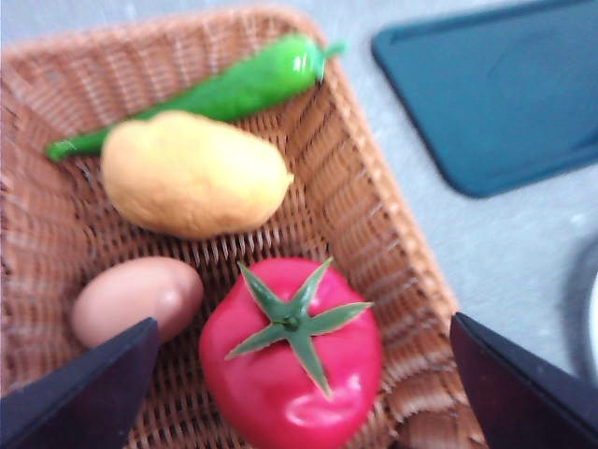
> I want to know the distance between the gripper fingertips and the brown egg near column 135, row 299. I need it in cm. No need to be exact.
11 centimetres
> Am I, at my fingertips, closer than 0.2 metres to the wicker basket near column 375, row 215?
Yes
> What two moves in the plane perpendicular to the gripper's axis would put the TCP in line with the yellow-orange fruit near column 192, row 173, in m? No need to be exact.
Left by 0.06 metres and up by 0.02 metres
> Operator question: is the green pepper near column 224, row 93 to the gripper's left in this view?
Yes
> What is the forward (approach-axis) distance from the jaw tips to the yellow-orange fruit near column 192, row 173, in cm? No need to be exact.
9 centimetres
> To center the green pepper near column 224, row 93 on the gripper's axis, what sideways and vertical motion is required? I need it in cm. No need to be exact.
Left by 5 centimetres and up by 6 centimetres
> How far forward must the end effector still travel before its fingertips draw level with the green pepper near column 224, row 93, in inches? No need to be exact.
6 inches
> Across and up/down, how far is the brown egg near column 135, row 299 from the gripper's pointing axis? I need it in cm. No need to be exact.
Left by 8 centimetres and down by 3 centimetres
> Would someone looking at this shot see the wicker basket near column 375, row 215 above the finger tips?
Yes
